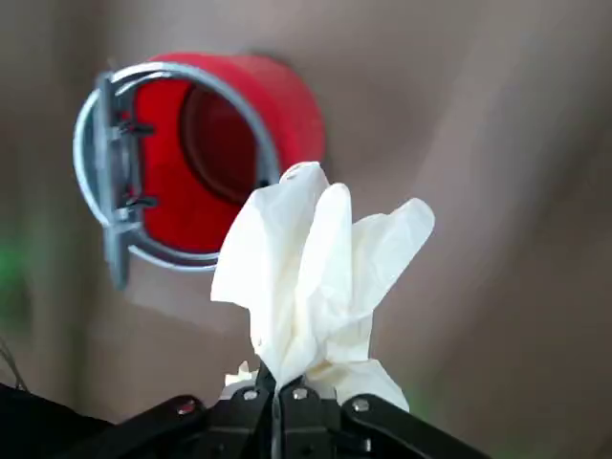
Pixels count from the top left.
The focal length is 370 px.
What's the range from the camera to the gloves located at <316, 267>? 12.2 centimeters
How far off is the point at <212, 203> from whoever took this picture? 46.9 centimeters
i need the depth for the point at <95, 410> 76.5 centimeters
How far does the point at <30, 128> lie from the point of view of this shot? 52.3 centimeters
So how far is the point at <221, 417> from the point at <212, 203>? 39.1 centimeters
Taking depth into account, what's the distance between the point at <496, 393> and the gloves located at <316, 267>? 58.8 centimeters
